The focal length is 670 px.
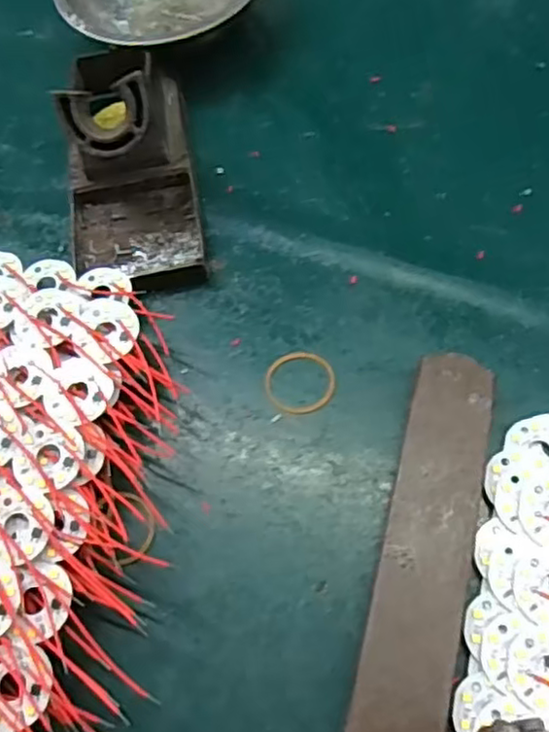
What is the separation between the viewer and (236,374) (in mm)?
325

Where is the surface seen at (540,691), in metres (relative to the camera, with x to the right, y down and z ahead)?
(0.100, 0.123, 0.253)

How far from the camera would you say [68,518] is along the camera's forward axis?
275 millimetres

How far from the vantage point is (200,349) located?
33.2 centimetres

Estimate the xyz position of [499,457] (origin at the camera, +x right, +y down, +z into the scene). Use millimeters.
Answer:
(100, 41, 298)

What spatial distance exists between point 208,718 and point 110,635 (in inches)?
2.12

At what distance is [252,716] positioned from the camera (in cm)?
26.1

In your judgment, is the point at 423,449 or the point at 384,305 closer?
the point at 423,449

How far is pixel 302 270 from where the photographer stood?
0.349 metres

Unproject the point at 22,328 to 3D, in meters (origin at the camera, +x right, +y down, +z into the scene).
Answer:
(-0.119, -0.018, 0.312)

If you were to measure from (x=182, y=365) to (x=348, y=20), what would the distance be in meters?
0.256

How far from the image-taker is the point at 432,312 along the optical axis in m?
0.333

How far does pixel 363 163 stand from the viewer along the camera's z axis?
373mm

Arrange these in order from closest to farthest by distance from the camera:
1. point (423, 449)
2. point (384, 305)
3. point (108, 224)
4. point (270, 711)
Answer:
point (270, 711), point (423, 449), point (384, 305), point (108, 224)

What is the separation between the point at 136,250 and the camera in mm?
357

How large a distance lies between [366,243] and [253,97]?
0.419ft

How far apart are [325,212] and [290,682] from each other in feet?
0.763

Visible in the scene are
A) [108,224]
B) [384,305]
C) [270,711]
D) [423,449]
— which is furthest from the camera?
[108,224]

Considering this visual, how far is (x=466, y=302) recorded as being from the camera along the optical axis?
13.14 inches

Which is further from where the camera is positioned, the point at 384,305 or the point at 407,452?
the point at 384,305

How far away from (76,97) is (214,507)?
0.679 feet

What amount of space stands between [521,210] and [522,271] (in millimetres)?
38

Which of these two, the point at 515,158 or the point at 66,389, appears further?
the point at 515,158
